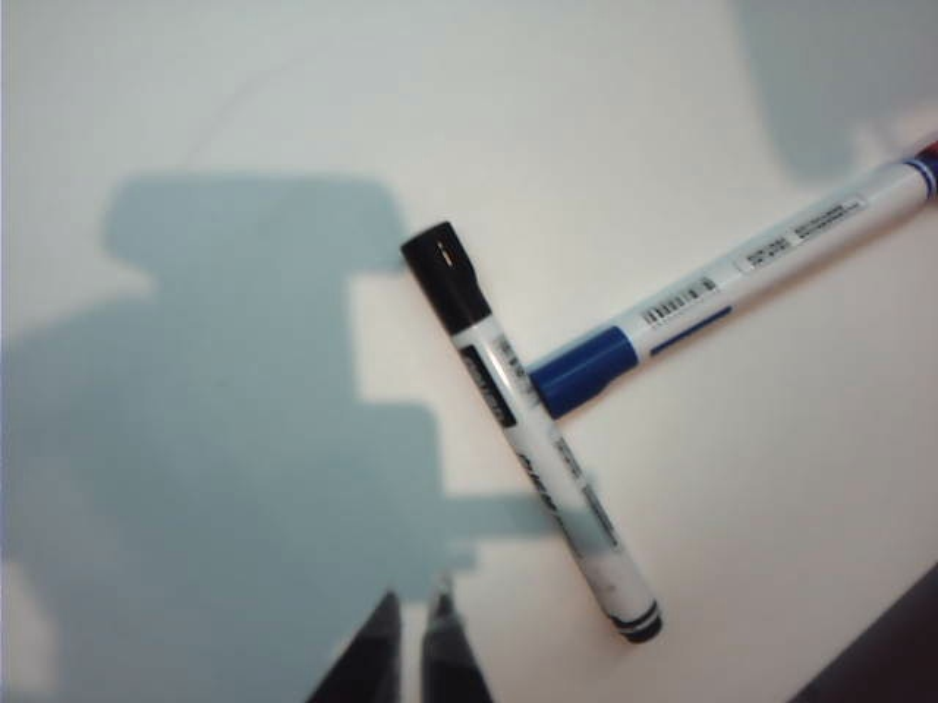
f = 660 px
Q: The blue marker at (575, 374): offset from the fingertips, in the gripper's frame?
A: Right: 1.4 inches / down: 0.9 inches / forward: 4.2 inches.
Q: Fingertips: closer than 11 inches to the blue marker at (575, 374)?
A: Yes.
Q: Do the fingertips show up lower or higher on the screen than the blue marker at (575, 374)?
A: Lower.
